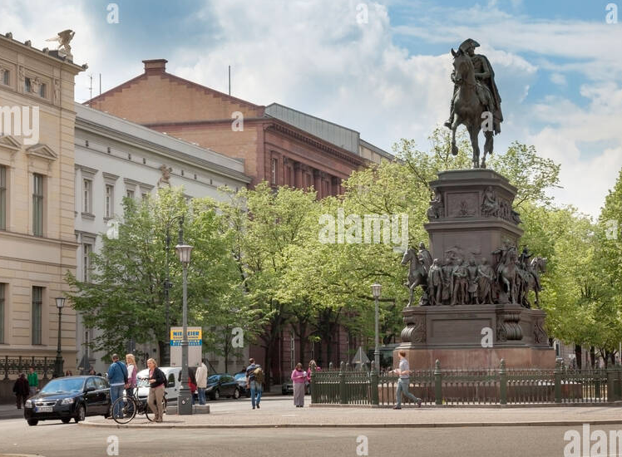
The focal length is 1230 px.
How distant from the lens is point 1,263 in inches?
2368

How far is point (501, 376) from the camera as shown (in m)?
37.3

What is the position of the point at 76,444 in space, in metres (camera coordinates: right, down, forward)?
(-5.05, 4.68, 26.68)

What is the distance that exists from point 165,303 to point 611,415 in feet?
109

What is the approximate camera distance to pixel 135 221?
65.2m

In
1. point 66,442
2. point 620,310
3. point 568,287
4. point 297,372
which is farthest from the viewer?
point 568,287

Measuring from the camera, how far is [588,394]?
40.3m

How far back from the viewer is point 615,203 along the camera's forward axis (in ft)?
198

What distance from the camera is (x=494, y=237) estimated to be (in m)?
39.6

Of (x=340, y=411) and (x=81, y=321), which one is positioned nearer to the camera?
(x=340, y=411)

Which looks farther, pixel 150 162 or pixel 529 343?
pixel 150 162

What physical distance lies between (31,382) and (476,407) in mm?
27692

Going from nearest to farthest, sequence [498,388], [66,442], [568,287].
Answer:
[66,442], [498,388], [568,287]

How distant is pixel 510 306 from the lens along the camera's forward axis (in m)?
38.7

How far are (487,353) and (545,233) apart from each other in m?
28.2

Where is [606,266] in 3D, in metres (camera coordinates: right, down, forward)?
(14.41, 1.84, 59.41)

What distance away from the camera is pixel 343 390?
4171cm

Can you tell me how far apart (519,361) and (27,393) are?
78.0ft

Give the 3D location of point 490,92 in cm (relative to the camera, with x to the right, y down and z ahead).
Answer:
(630, -478, 4317)

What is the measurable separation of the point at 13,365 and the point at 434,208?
26786 millimetres

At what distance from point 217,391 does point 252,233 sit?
530 inches

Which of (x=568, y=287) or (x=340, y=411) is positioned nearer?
(x=340, y=411)

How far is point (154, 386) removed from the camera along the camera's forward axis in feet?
116
